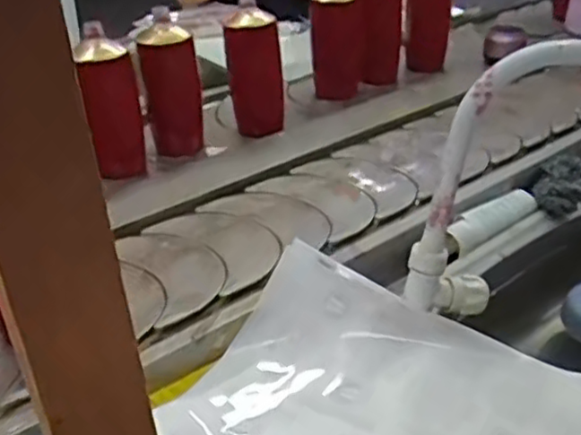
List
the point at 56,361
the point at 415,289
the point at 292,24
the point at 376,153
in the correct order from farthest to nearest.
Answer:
the point at 292,24, the point at 376,153, the point at 415,289, the point at 56,361

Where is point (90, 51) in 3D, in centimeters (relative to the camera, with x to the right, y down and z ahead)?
(-25.9, -21.5, 88.4)

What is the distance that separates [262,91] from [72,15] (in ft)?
1.143

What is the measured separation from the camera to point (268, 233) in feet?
2.693

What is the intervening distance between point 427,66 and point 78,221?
1.175 meters

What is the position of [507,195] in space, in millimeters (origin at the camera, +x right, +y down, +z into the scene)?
(290, -30, 905)

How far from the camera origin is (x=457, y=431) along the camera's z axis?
564mm

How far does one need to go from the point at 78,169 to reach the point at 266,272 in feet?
1.685

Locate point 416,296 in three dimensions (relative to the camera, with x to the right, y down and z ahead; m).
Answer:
(0.123, 0.077, 0.663)

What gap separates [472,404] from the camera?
588 millimetres

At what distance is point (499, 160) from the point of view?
38.09 inches

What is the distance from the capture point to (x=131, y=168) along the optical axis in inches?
37.02

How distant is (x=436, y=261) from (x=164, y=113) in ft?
1.680

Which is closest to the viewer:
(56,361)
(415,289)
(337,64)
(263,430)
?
(56,361)

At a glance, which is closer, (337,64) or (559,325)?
(559,325)

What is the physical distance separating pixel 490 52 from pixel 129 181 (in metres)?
0.760

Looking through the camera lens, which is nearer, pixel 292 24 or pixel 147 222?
pixel 147 222

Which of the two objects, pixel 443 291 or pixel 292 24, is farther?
pixel 292 24

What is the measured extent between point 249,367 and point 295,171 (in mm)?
360

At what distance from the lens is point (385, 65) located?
4.195 ft

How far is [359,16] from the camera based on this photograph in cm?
118.6

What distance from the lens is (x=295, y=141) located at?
104.4 centimetres

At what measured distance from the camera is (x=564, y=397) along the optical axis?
59.6 cm
